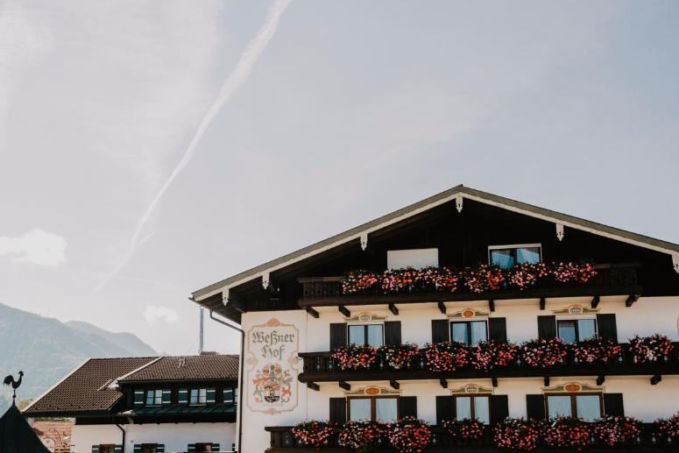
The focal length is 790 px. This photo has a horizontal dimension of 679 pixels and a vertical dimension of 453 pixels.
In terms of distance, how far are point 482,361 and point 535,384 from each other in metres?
2.21

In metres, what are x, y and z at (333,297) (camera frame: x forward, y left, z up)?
(28.09, 0.22, -2.52)

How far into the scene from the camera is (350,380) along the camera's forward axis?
27209 millimetres

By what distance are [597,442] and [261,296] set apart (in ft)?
42.3

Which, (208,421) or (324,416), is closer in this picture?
(324,416)

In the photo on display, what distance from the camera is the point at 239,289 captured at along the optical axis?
97.5ft

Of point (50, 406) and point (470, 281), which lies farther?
point (50, 406)

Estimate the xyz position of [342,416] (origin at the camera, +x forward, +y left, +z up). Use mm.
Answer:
(28163, -93, -6790)

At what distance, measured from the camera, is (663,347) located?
25596 millimetres

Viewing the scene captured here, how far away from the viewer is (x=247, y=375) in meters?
29.3

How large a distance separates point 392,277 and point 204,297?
23.5 feet

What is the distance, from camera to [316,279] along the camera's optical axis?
93.0 feet

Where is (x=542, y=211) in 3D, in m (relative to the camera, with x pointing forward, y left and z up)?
(27.49, -7.00, 0.51)

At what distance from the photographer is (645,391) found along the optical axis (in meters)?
26.5

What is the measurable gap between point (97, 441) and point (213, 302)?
994 centimetres

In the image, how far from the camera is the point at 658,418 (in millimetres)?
26121

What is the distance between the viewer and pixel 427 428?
26170 millimetres

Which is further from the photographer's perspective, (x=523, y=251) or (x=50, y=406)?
(x=50, y=406)

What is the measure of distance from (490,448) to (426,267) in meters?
6.65

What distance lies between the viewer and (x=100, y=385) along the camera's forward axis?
3700 cm

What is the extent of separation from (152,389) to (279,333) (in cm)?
907
